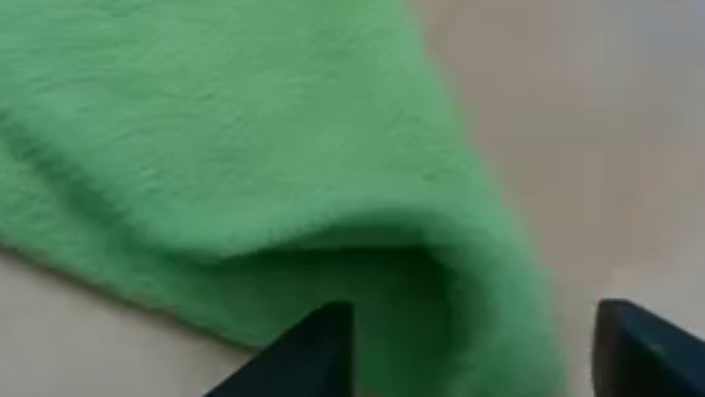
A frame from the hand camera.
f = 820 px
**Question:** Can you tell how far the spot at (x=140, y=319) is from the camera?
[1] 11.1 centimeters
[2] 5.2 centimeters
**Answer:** 1

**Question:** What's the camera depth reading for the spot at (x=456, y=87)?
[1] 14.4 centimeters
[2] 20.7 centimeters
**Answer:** 1

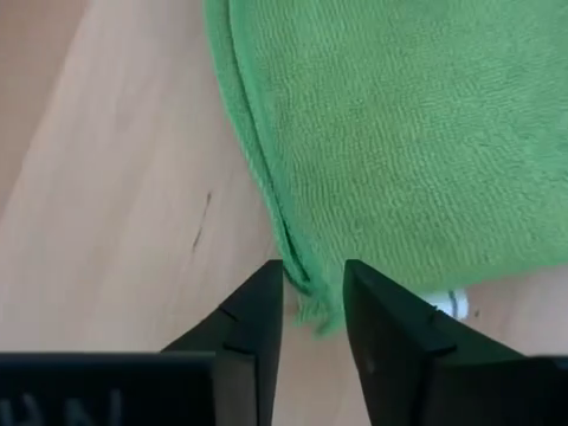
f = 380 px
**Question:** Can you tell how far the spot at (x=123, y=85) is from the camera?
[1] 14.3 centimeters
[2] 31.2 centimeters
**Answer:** 1

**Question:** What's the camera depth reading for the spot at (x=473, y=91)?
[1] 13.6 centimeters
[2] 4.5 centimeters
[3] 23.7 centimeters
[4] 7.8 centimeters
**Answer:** 1

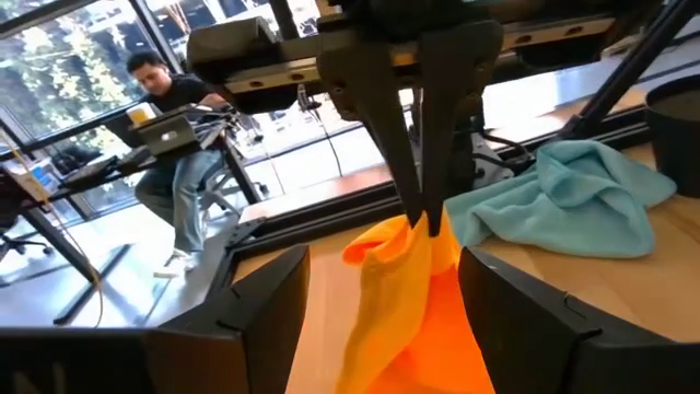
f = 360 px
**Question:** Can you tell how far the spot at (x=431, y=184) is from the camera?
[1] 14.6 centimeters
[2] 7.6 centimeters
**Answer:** 1

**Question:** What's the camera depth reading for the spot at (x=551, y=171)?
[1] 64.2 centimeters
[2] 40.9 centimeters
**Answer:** 2

